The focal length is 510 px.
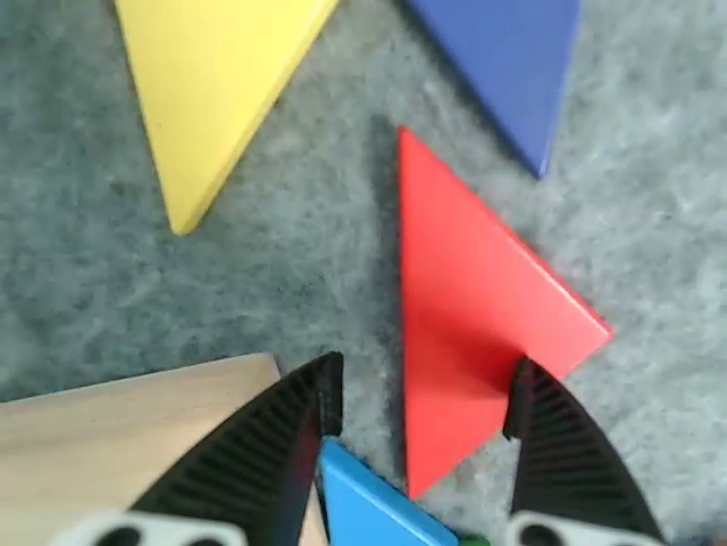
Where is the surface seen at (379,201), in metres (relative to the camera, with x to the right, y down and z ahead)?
(0.001, -0.017, 0.121)

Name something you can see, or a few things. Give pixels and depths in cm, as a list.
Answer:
- dark blue triangle (507, 50): 10.2 cm
- red triangle (478, 307): 11.8 cm
- yellow triangle (215, 81): 10.9 cm

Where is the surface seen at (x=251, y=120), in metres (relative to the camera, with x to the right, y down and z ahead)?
(-0.027, -0.033, 0.111)

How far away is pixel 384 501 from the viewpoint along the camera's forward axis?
13.4 cm

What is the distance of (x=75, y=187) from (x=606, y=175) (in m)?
0.13

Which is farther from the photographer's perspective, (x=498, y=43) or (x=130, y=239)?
(x=130, y=239)

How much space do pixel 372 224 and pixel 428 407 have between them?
47 millimetres

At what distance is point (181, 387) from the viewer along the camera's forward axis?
129 mm

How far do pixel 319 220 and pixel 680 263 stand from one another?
8.5cm

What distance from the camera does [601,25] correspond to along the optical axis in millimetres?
107

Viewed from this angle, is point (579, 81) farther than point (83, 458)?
No

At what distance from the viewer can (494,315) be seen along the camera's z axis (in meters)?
0.12

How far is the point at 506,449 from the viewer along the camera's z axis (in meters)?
0.14

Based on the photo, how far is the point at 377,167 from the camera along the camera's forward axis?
0.12 m

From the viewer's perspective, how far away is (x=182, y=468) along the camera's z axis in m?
0.08

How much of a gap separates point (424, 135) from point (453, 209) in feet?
0.06

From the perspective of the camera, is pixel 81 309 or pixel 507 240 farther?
pixel 81 309

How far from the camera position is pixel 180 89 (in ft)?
0.36
